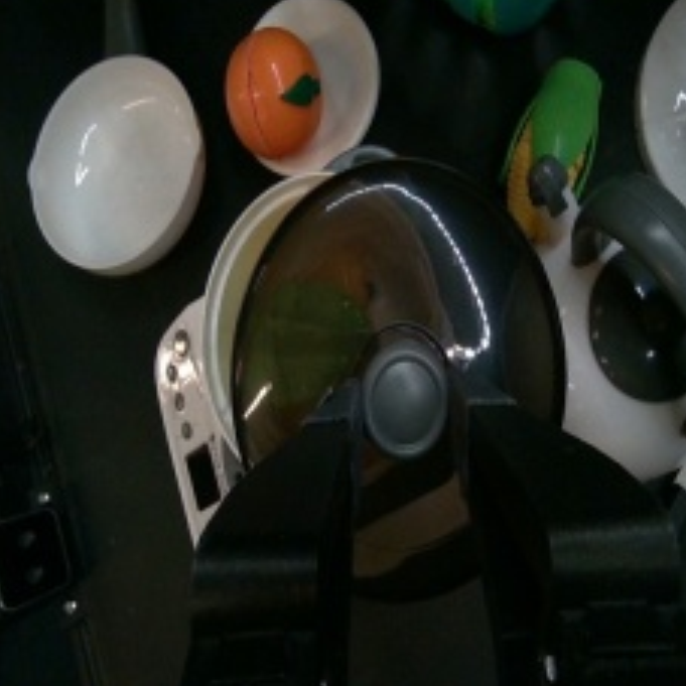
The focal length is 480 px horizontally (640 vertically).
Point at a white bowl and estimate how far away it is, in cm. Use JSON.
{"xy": [116, 161], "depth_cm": 32.4}
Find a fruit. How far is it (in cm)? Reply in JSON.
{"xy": [273, 92], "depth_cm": 25.5}
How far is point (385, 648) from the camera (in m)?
0.273
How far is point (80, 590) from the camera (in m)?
0.303
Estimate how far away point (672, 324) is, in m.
0.197
